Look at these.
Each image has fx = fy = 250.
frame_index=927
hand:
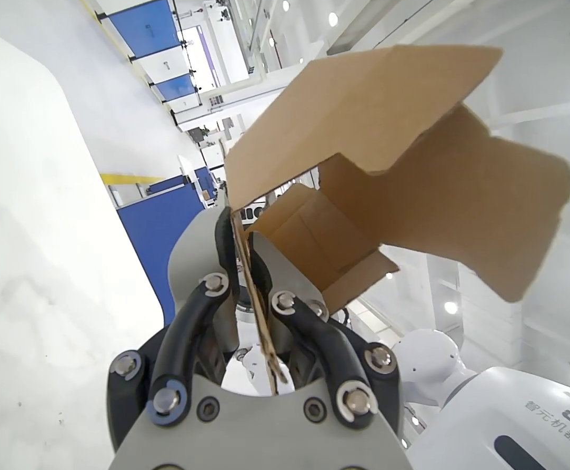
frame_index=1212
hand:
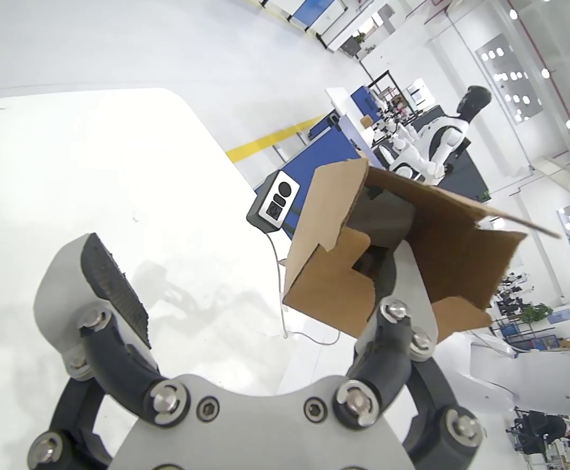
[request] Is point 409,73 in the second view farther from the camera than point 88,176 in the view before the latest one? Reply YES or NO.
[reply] YES.
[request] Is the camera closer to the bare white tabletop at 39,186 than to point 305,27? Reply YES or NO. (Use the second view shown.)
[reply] YES.
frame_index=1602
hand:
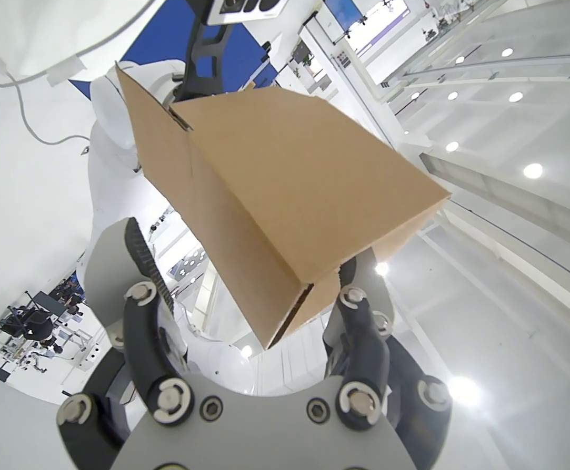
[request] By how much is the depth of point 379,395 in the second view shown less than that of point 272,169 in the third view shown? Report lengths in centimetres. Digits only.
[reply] 4.0
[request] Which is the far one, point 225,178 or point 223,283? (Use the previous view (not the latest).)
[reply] point 225,178
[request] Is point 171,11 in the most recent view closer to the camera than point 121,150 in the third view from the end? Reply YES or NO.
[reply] YES.
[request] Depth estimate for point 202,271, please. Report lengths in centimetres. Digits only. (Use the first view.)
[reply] 9.6
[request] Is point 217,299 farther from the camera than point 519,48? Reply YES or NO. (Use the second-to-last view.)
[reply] NO.
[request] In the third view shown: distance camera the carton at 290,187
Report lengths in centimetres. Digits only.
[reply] 9.9
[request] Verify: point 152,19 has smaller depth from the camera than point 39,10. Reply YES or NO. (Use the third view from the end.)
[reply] NO.
